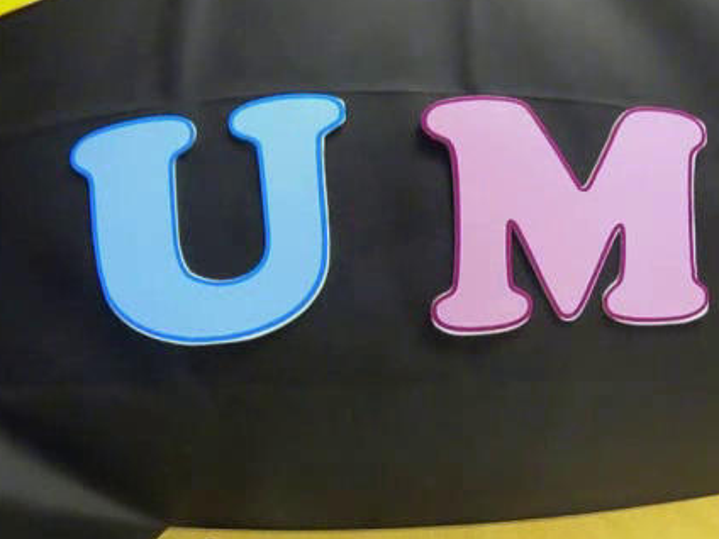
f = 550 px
[request] 30 cm: is the spot at pixel 628,31 farther than that from the camera? Reply YES or NO.
[reply] YES.
[request] 40 cm: is the spot at pixel 95,344 farther than that from the camera? Reply YES or NO.
[reply] YES.
[request] 100 cm: is the spot at pixel 51,455 farther than that from the camera? Reply YES or NO.
[reply] NO.
[request] 100 cm: is the spot at pixel 236,161 farther than that from the camera? Reply YES or NO.
[reply] NO.
